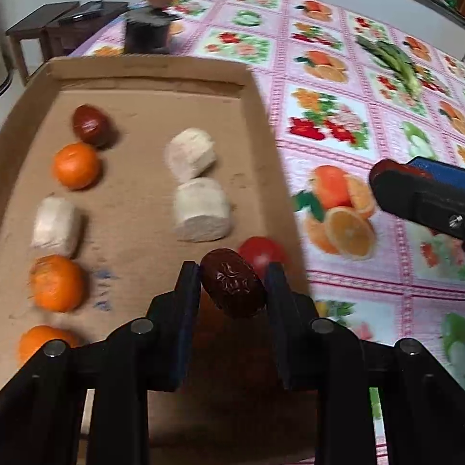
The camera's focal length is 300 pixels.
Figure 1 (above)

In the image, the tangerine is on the left.
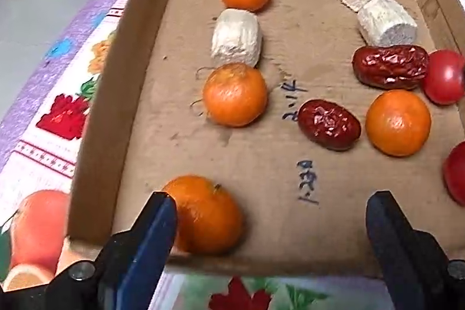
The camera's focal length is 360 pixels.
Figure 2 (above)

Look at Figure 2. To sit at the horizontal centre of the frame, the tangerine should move left.
